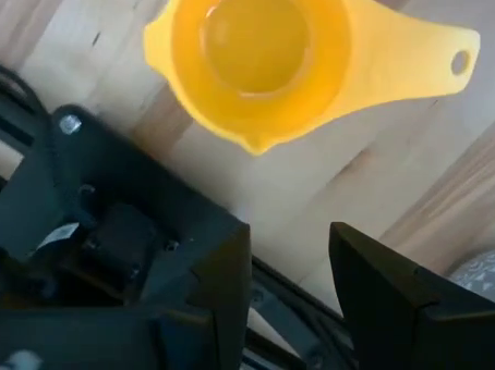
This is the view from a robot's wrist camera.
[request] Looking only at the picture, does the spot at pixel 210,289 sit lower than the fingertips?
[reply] yes
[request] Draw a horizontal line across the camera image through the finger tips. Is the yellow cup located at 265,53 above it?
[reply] yes
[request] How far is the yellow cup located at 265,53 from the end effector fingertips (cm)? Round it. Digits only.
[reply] 11
